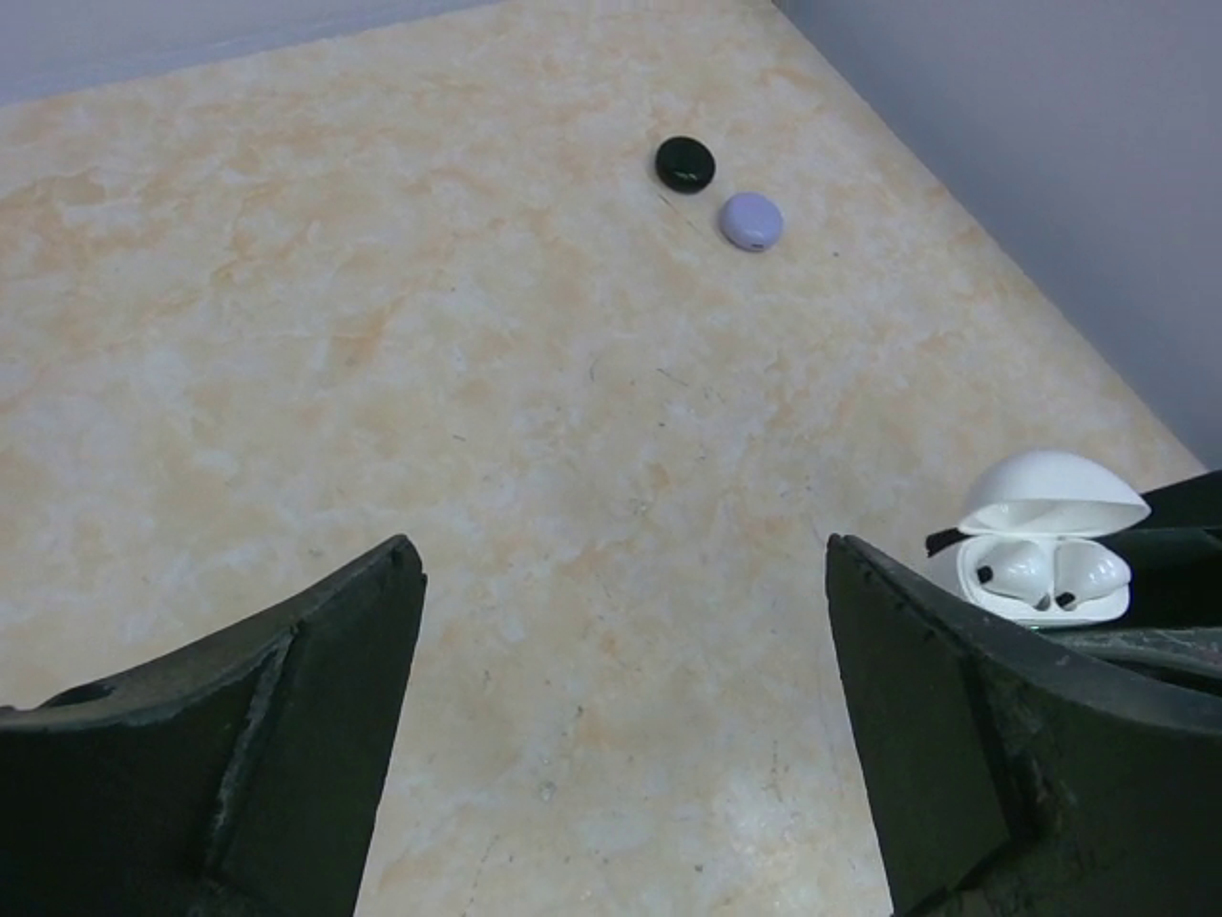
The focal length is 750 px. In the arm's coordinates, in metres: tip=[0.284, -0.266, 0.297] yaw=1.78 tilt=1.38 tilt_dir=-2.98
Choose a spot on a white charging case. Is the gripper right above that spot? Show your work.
White charging case: pixel (1051, 497)
Going straight down, the gripper lands at: (492, 747)
Offset right in the image ~ 0.095 m
Offset up in the image ~ 0.019 m
Image right, in the arm's axes = (cos(yaw), sin(yaw)) = (cos(1.78), sin(1.78)) = (-0.208, 0.978)
Image up, in the arm's axes = (-sin(yaw), cos(yaw)) = (-0.978, -0.208)
Move = offset right * image right + offset up * image up = 0.095 * (-0.208, 0.978) + 0.019 * (-0.978, -0.208) = (-0.038, 0.089) m
Goal = tip + move = (0.284, -0.266) + (-0.038, 0.089) = (0.246, -0.177) m
Length of the move = sqrt((-0.038)**2 + 0.089**2) = 0.097 m
Lined up (within 0.02 m)? 0.097 >= 0.02, so no
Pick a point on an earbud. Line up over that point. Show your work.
Earbud: pixel (1093, 572)
Going straight down, the gripper lands at: (492, 747)
Offset right in the image ~ 0.112 m
Offset up in the image ~ 0.006 m
Image right, in the arm's axes = (cos(yaw), sin(yaw)) = (cos(1.78), sin(1.78)) = (-0.208, 0.978)
Image up, in the arm's axes = (-sin(yaw), cos(yaw)) = (-0.978, -0.208)
Move = offset right * image right + offset up * image up = 0.112 * (-0.208, 0.978) + 0.006 * (-0.978, -0.208) = (-0.029, 0.108) m
Goal = tip + move = (0.284, -0.266) + (-0.029, 0.108) = (0.255, -0.158) m
Length of the move = sqrt((-0.029)**2 + 0.108**2) = 0.112 m
Lined up before moving (within 0.02 m)? 0.112 >= 0.02, so no
